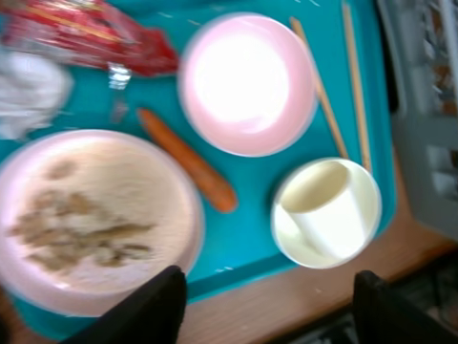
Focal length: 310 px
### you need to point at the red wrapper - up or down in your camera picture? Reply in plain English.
Looks like up.

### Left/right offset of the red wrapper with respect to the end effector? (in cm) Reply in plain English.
About 14.5 centimetres left.

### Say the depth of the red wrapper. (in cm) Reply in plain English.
It's roughly 24.7 centimetres from the lens.

